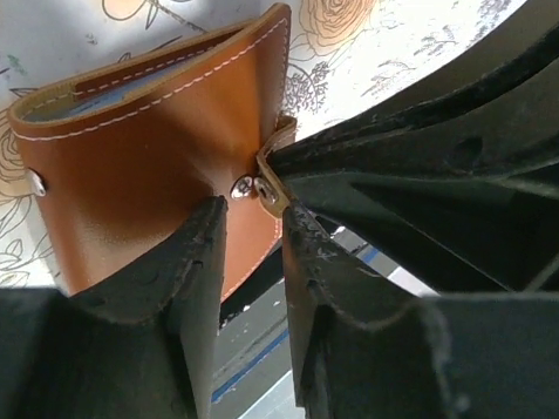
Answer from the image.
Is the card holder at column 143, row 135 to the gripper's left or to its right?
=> left
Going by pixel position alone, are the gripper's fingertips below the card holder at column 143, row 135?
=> yes
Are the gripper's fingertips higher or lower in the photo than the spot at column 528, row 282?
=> higher
